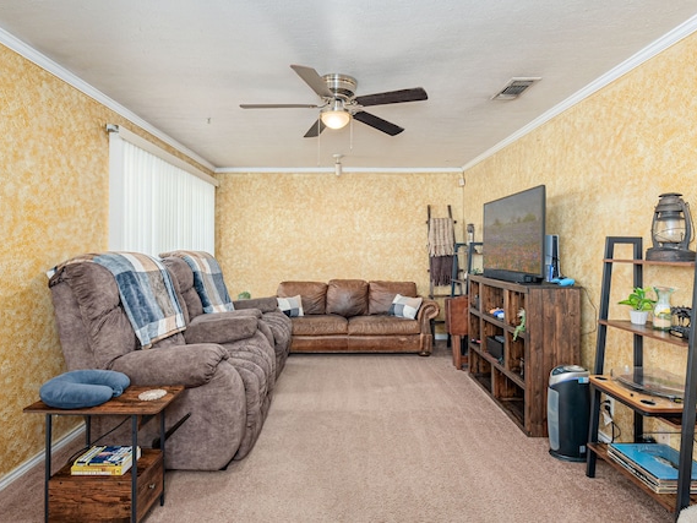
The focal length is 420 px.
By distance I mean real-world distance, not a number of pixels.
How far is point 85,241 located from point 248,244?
310 centimetres

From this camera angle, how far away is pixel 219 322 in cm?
325

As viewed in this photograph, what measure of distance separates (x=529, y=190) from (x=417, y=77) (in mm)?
1219

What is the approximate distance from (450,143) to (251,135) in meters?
2.14

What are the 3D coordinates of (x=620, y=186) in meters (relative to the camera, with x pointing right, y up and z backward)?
(1.73, 0.48, -2.73)

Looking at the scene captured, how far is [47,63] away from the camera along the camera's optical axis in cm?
252

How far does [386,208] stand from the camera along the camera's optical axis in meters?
6.10

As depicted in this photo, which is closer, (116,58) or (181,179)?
(116,58)

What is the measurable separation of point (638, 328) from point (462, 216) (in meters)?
4.00

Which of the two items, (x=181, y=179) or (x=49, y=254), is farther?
(x=181, y=179)

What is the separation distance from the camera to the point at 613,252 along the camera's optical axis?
2633 mm

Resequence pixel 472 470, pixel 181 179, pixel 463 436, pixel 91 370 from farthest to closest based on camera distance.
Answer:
pixel 181 179 > pixel 463 436 > pixel 472 470 > pixel 91 370

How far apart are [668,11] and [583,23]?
1.18 ft

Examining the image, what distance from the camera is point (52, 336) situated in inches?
103

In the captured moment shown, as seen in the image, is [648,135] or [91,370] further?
[648,135]

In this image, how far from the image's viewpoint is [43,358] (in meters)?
2.53

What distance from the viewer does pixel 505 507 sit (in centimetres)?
209

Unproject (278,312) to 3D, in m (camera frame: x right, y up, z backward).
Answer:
(-0.81, -0.60, -4.85)

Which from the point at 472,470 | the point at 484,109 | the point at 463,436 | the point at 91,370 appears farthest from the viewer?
the point at 484,109

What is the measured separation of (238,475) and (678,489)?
83.0 inches

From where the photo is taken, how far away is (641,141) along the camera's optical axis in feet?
8.38

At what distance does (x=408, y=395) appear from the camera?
12.2ft

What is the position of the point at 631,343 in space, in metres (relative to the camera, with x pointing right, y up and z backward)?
(1.75, -0.51, -2.65)
